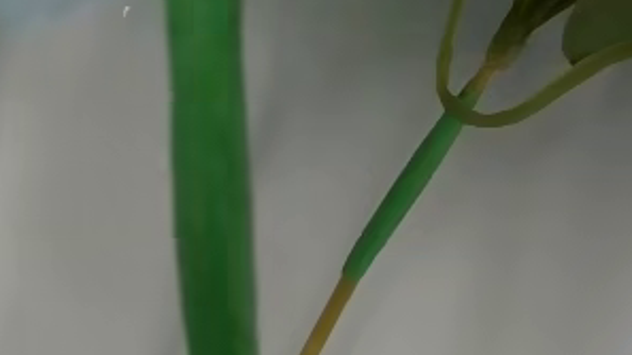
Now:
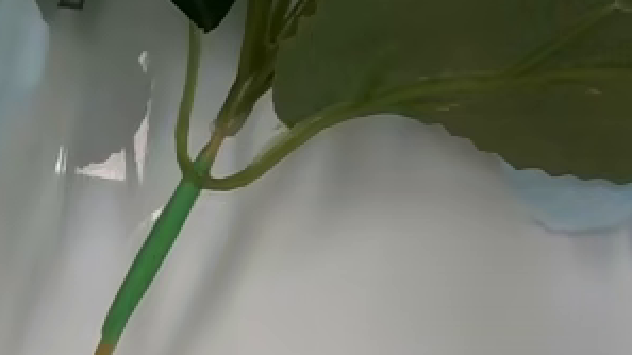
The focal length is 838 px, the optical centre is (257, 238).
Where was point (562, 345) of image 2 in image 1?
out of view
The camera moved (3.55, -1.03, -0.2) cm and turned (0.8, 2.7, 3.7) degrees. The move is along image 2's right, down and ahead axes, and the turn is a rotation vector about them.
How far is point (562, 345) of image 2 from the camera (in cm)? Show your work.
In image 1: out of view, so can't triangulate
Estimated depth ≈ 17.1 cm
